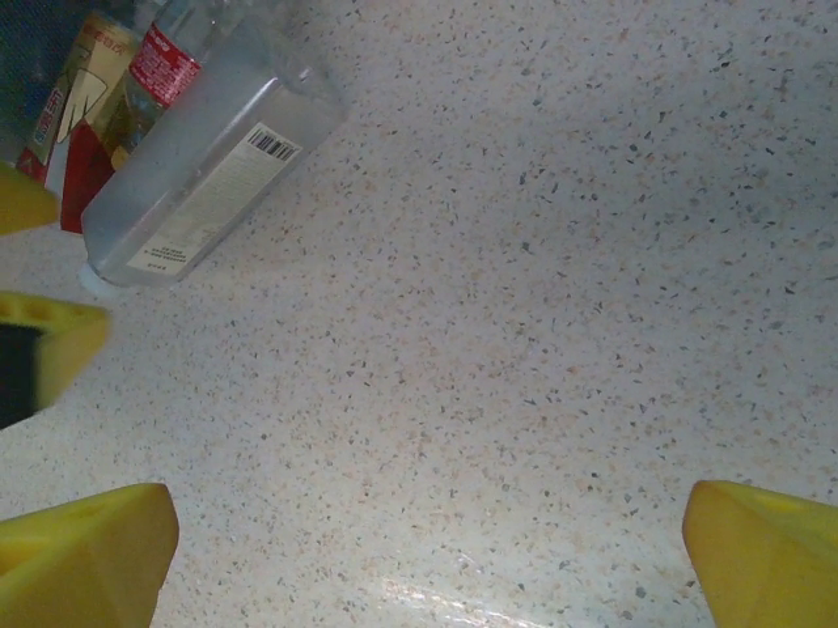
Q: Shifting the gripper to the camera's right: is that moving closer to the red-labelled bottle at pixel column 164, row 59?
A. yes
B. no
A: B. no
Q: Rotate the picture 90 degrees anticlockwise: which edge, top or bottom, is the red-labelled bottle at pixel column 164, row 59 now closer to?
A. bottom
B. top
A: A. bottom
